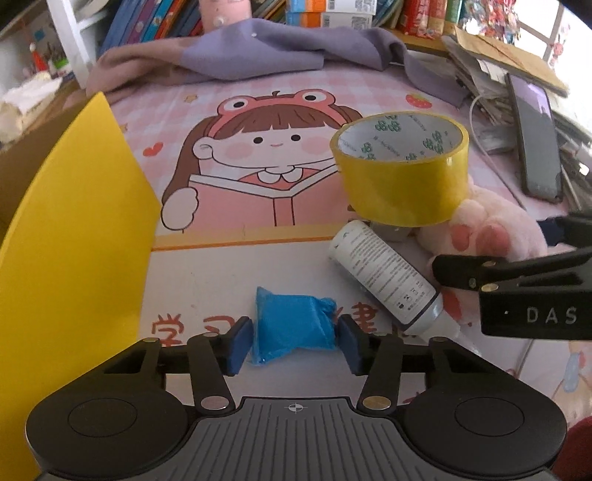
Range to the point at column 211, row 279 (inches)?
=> Maybe 7.1 in.
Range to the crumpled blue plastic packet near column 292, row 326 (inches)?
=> Maybe 5.5 in.
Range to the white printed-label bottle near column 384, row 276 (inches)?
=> Maybe 5.9 in.
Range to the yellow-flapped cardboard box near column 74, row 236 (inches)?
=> Maybe 4.1 in.
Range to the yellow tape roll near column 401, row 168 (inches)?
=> Maybe 5.1 in.
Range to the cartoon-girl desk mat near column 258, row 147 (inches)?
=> Maybe 9.6 in.
